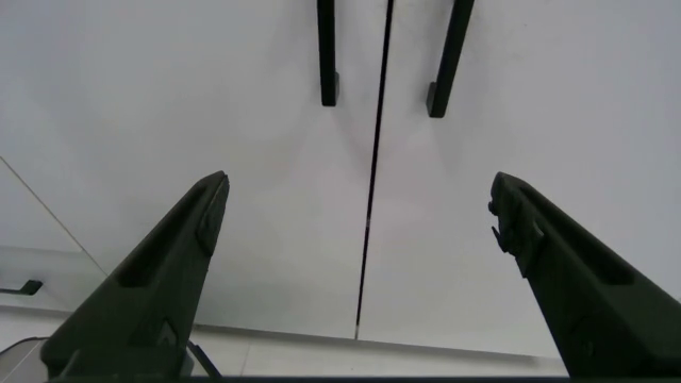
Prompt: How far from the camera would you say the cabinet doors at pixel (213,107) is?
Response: 12.0 inches

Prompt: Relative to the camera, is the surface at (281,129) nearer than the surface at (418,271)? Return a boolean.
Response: True

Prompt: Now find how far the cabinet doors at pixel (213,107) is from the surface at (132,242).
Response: 10.6 inches

